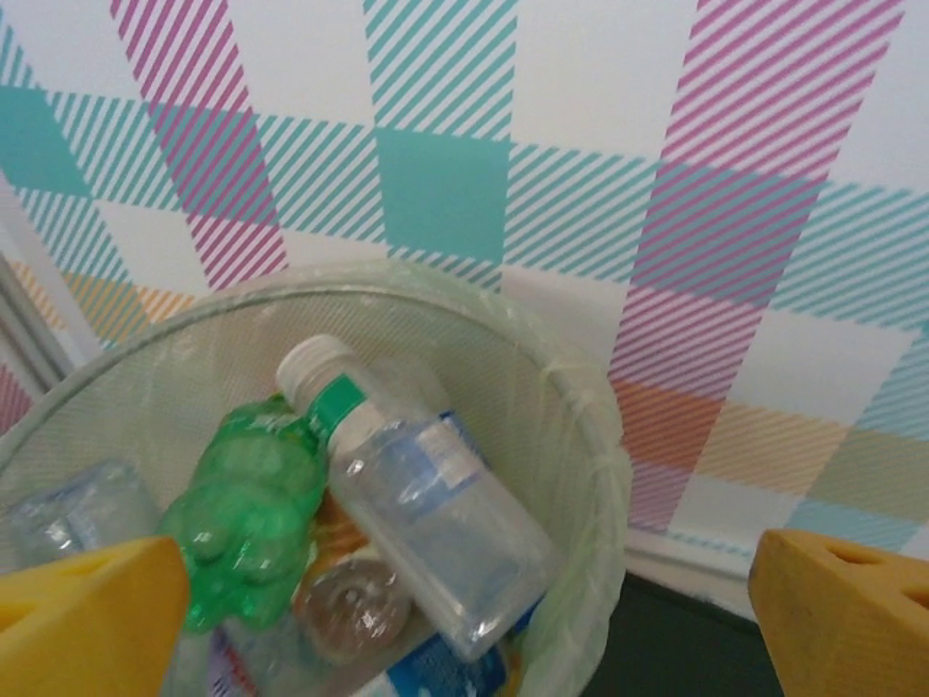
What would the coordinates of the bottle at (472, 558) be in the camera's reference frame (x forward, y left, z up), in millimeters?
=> (227, -6, -83)
